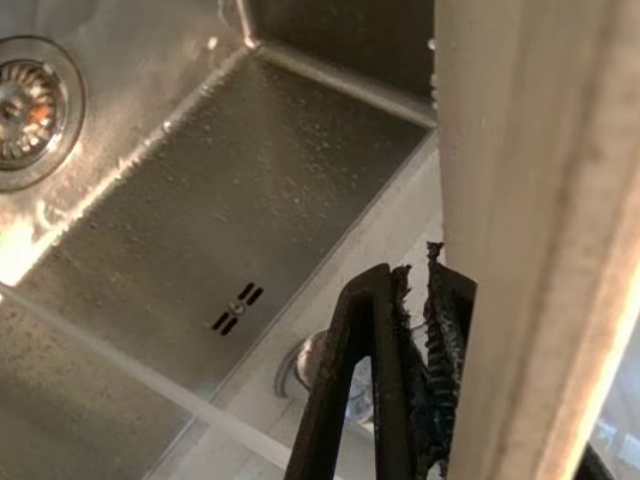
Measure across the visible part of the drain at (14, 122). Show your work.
True span ≈ 11.2 cm
Endpoints: (14, 37), (14, 189)
Span in the image = 189 − 37 = 152 px
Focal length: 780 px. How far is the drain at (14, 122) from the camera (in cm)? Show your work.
Depth = focal length × true span / span in the image = 780 × 11.2 / 152 = 57.5 cm
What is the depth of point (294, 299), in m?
0.61
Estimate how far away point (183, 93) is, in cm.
69.1
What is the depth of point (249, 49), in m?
0.72
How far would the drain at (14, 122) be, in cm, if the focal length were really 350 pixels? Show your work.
Depth = focal length × true span / span in the image = 350 × 11.2 / 152 = 25.8 cm
